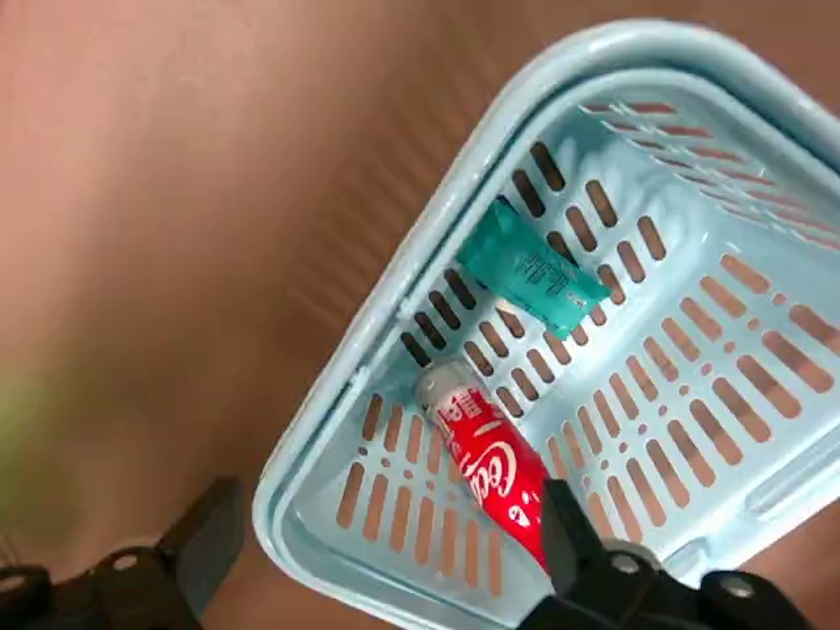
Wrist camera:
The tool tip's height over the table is 25.5 centimeters.
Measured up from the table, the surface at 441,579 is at 16.4 centimeters.
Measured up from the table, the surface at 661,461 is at 9.7 centimeters.
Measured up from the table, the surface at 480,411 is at 8.9 centimeters.
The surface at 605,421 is 4.3 centimeters above the table.
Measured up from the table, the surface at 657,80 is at 18.1 centimeters.
